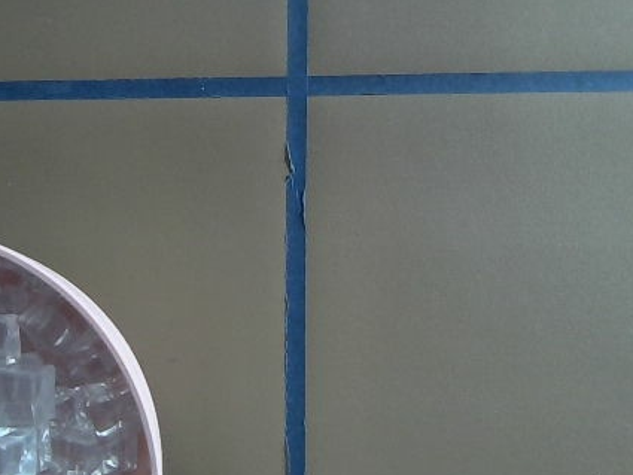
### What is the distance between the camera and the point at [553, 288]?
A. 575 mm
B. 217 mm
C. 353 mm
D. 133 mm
C. 353 mm

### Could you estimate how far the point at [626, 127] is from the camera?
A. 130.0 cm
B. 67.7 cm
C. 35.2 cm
C. 35.2 cm

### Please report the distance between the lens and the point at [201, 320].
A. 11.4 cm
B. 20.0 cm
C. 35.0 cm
C. 35.0 cm

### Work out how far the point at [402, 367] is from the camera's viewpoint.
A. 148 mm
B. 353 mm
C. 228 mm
B. 353 mm

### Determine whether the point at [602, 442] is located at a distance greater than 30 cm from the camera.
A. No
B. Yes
B. Yes

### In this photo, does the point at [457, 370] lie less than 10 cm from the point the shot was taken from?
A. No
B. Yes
A. No

